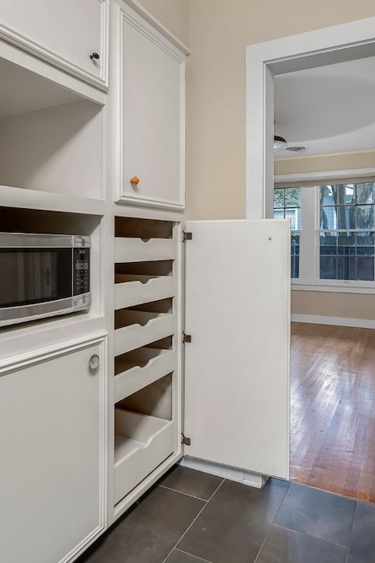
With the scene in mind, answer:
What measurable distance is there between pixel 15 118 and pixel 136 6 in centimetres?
66

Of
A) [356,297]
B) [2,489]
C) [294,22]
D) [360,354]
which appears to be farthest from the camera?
[356,297]

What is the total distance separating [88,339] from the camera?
4.73ft

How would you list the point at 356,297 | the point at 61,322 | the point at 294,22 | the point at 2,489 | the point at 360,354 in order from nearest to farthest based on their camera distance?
the point at 2,489 < the point at 61,322 < the point at 294,22 < the point at 360,354 < the point at 356,297

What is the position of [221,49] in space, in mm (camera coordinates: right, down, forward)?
(170, -1179, 1956)

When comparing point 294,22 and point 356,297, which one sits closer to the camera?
point 294,22

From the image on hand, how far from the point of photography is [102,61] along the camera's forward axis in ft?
4.62

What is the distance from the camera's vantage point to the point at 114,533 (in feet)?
5.50

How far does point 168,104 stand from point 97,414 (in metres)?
1.35

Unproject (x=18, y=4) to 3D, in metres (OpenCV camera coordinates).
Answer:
(-0.47, -0.77, 1.09)

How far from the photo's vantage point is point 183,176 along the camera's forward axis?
1.97 metres

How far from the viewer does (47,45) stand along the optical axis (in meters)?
1.19

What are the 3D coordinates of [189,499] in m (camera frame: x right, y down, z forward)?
(0.01, 0.94, 1.89)

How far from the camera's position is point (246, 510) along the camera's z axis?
1810 millimetres

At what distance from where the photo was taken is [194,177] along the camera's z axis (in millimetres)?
2075

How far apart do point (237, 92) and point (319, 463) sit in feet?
6.38

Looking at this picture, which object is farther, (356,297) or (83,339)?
(356,297)

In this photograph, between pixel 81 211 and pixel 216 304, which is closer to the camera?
pixel 81 211

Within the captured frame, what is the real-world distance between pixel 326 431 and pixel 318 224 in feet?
13.3

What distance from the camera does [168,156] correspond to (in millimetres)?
1849

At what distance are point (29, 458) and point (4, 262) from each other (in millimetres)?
566

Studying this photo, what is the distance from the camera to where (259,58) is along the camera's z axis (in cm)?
185

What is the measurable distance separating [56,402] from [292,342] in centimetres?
399
